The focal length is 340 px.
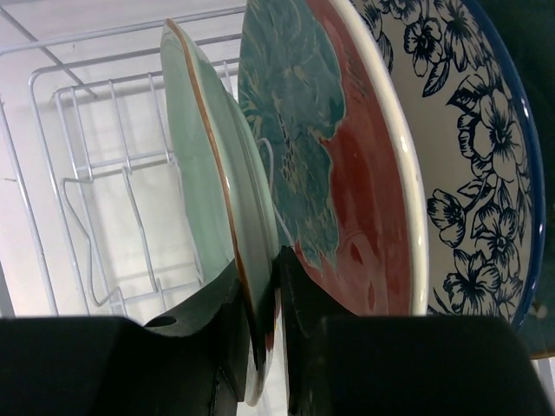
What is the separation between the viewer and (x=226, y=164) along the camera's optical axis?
0.333ft

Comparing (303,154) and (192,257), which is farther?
(192,257)

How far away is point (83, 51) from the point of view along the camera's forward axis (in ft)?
0.928

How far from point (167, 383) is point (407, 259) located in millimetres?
72

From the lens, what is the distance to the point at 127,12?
28.7 cm

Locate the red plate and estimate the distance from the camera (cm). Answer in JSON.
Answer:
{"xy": [355, 199], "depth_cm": 15.0}

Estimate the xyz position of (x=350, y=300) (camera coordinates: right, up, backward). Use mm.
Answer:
(37, -47, -178)

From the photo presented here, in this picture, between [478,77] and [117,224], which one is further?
[117,224]

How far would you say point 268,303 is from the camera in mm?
115

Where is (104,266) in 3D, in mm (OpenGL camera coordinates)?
(-148, -47, -288)

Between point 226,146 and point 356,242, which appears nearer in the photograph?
point 226,146

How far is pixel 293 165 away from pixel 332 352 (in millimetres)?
191

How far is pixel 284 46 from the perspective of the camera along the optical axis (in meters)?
0.175

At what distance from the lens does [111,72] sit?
286mm

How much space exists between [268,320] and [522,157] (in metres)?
0.098

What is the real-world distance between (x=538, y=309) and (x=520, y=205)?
0.214ft

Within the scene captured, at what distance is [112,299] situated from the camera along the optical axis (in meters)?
0.289

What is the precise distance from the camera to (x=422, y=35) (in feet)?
0.440

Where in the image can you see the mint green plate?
(204, 165)
